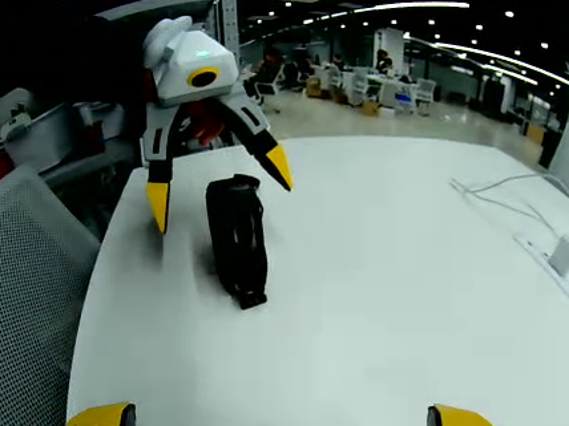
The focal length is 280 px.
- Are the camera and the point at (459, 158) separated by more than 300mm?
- Yes.
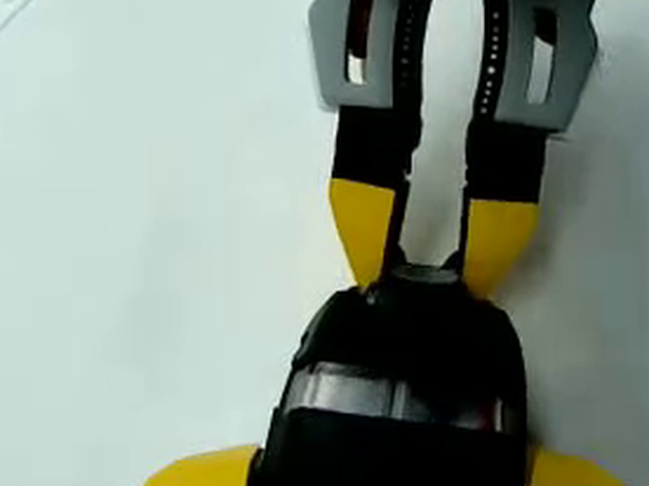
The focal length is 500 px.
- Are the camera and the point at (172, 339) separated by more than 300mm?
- No.
